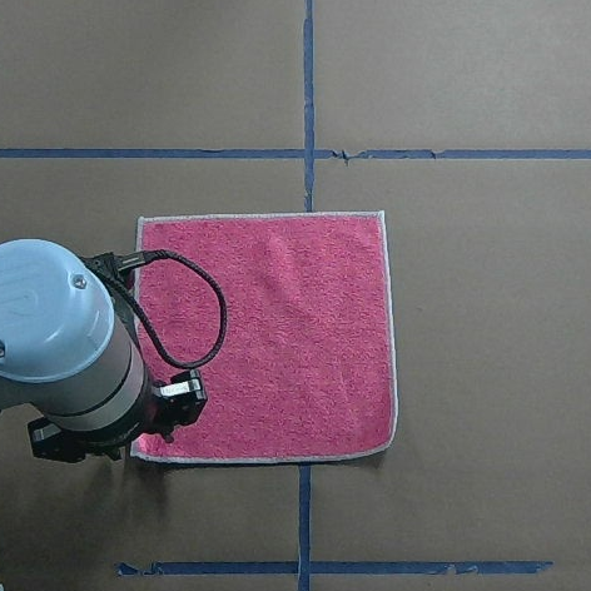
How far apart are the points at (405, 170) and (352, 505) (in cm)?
33.5
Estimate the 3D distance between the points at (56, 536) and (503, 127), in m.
0.58
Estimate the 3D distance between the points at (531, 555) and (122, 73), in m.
0.63
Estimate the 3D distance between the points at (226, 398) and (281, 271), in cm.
13.3
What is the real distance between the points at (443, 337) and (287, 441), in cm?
17.6
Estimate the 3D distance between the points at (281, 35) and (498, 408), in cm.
45.5
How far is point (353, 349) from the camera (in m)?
0.82
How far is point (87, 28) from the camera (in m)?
0.94
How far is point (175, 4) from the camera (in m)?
0.96
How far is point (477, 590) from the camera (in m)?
0.75
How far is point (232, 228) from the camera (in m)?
0.86
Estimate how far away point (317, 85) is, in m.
0.93
